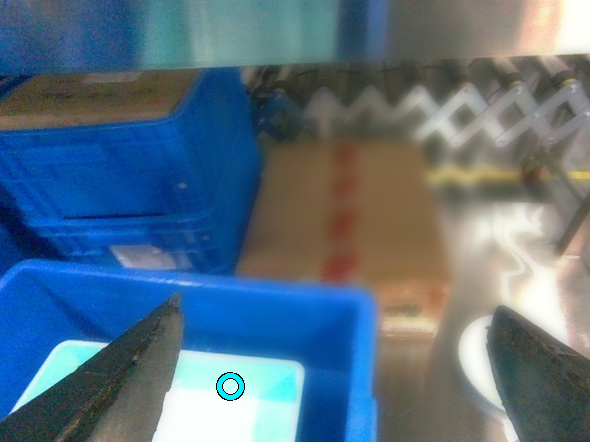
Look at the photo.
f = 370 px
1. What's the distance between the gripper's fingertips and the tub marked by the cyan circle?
438 mm, roughly.
